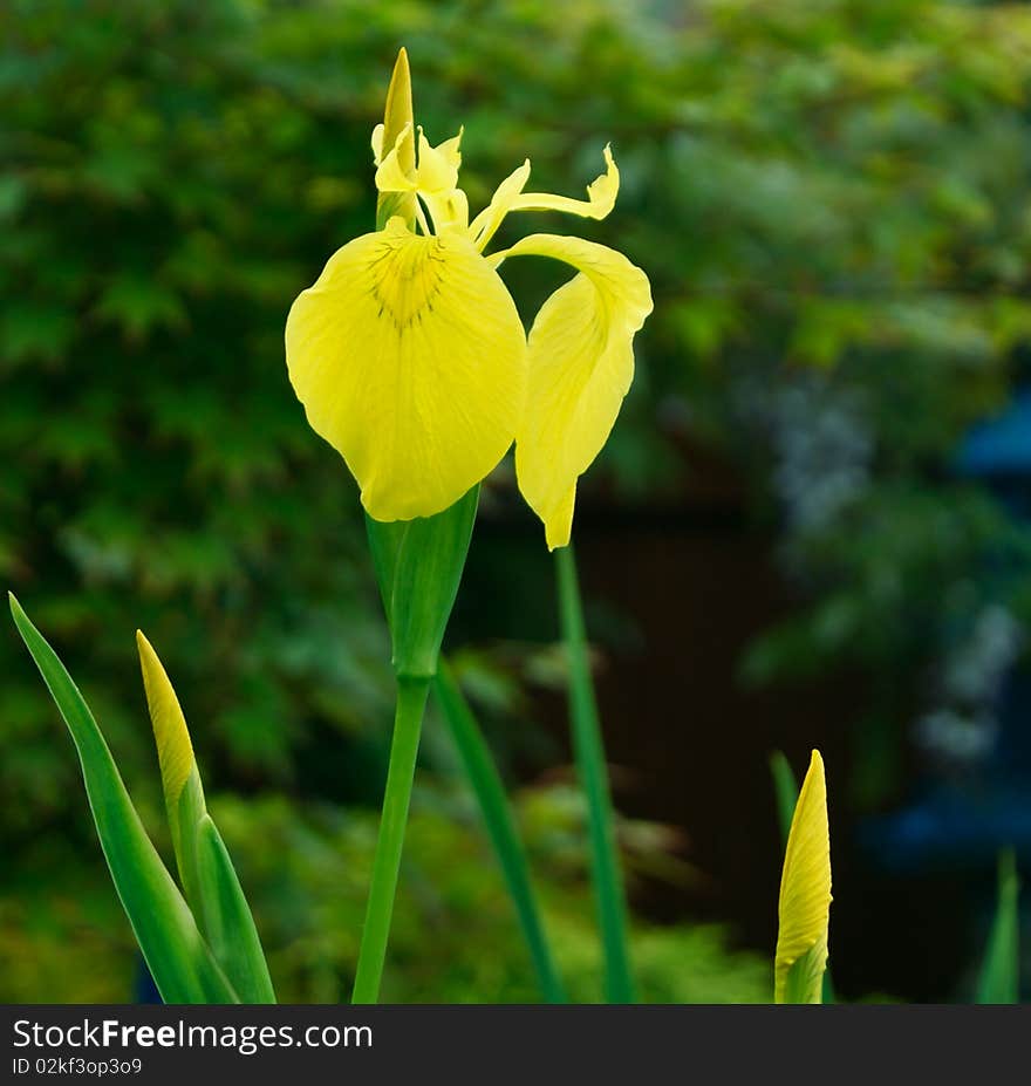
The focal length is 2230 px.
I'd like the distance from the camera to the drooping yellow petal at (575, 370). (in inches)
17.1 in
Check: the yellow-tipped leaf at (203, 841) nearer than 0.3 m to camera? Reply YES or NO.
NO
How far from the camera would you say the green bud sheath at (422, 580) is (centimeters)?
42.8 cm
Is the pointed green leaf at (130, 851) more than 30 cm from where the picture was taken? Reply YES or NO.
YES
